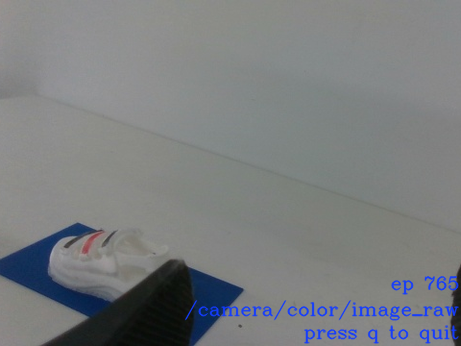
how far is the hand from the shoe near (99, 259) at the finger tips ~29.2 cm
